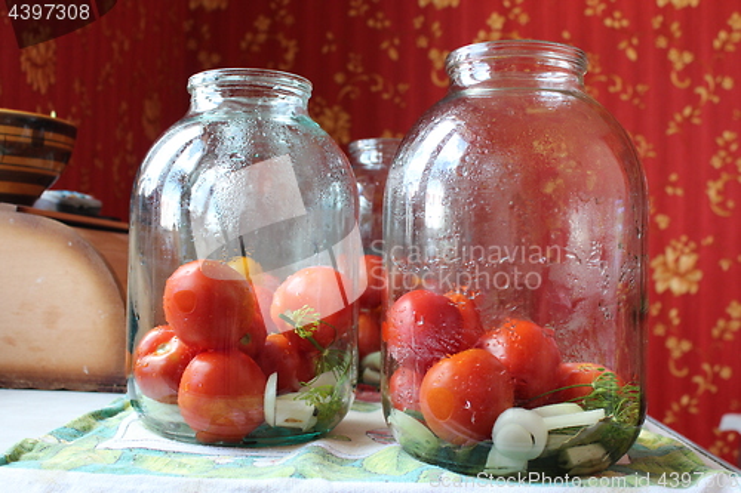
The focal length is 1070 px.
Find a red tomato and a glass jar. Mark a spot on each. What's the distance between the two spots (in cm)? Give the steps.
Red tomato: pixel (214, 308), depth ~ 61.4 cm
Glass jar: pixel (514, 271), depth ~ 61.7 cm
Gap in the image plane ~ 17.4 cm
Depth gap = 61.7 - 61.4 = 0.3 cm
Total distance = sqrt(gap in the image plane**2 + depth gap**2) = sqrt(17.4**2 + 0.3**2) = 17.4 cm
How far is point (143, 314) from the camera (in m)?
0.68
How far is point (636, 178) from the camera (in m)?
0.63
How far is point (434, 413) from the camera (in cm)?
57.8
